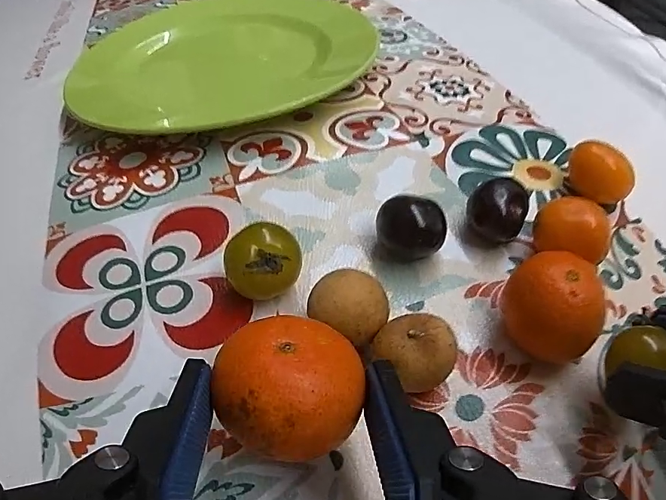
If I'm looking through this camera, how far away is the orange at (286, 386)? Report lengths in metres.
0.106
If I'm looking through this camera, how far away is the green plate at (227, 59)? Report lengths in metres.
0.305
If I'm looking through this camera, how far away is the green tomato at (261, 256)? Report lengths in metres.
0.161
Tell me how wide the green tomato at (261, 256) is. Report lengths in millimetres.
28
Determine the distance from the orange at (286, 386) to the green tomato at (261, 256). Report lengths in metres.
0.063
